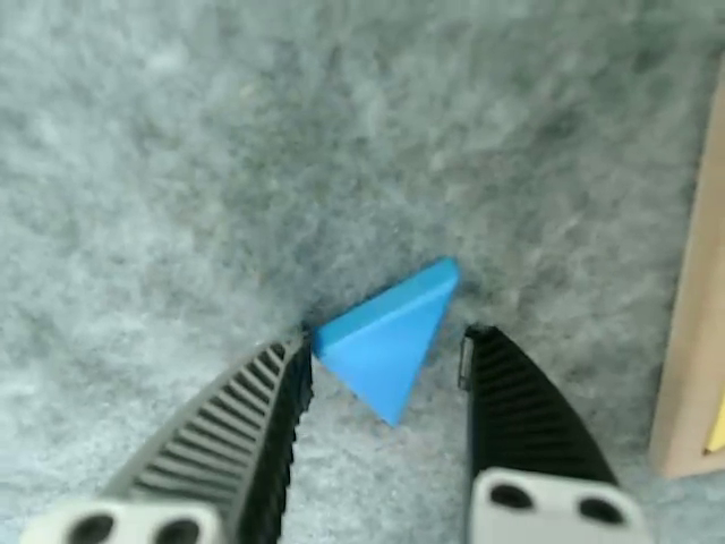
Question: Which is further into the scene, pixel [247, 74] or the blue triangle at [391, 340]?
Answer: Between pixel [247, 74] and the blue triangle at [391, 340], the one lying at greater depth is the blue triangle at [391, 340].

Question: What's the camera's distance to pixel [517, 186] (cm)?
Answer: The camera is separated from pixel [517, 186] by 9.5 centimeters.

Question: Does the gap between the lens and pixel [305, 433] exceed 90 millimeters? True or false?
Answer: True.

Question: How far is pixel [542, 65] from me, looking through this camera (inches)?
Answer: Pixel [542, 65] is at a depth of 3.2 inches.

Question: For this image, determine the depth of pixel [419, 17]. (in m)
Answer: Looking through the camera, pixel [419, 17] is about 0.077 meters away.

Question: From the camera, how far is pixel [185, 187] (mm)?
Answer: In this image, the depth of pixel [185, 187] is roughly 91 millimeters.

